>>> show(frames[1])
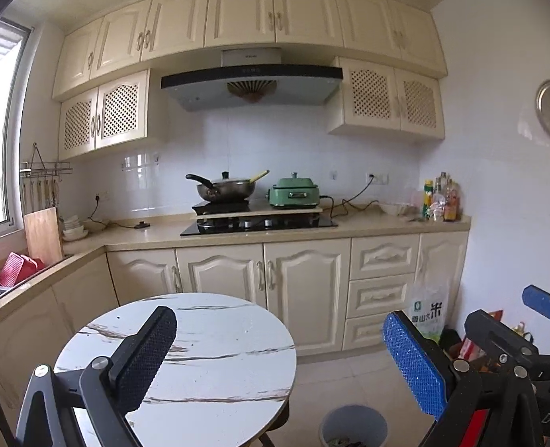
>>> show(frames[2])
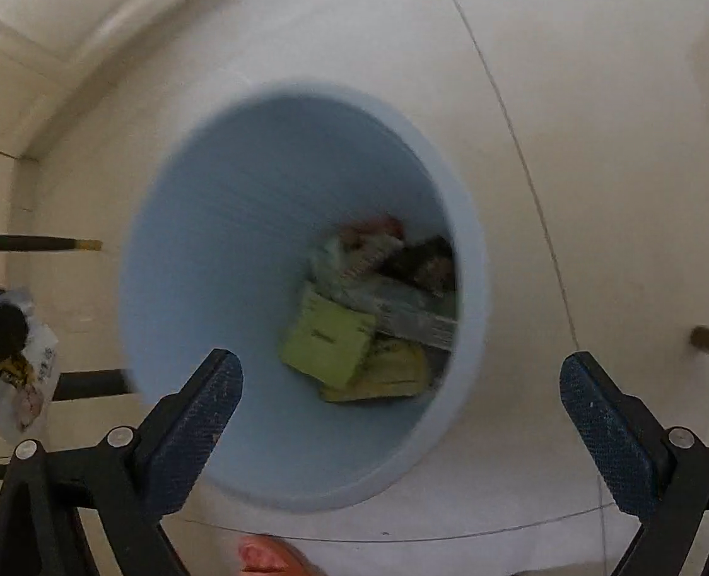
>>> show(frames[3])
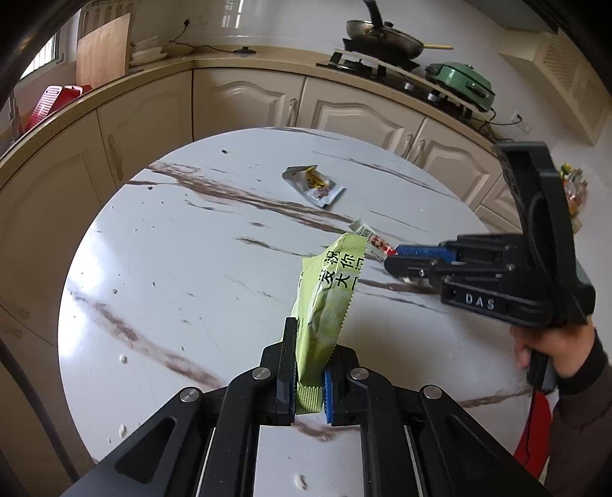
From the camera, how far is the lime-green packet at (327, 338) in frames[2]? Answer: 0.37 m
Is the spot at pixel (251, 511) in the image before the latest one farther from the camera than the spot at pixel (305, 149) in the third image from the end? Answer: No
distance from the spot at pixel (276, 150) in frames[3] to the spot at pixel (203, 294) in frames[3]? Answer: 0.24 m
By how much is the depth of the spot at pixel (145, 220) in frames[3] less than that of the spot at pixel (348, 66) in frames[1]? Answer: 1.13 m
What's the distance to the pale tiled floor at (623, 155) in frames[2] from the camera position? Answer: 0.35 m
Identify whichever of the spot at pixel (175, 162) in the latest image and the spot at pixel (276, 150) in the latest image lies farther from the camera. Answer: The spot at pixel (276, 150) in the latest image
